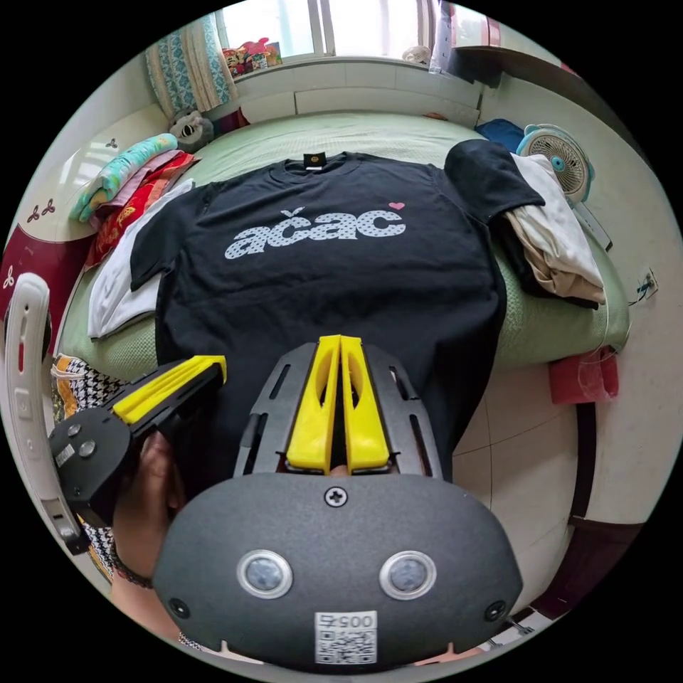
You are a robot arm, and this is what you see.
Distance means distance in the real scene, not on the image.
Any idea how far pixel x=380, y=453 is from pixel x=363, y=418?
About 0.015 meters
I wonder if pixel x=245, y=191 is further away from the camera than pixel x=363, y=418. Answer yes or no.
Yes
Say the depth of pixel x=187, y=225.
About 0.312 meters
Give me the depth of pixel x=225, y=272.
About 0.275 meters
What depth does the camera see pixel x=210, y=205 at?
About 0.335 meters
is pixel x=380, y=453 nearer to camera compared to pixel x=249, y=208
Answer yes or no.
Yes
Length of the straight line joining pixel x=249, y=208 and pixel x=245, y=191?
About 0.095 meters
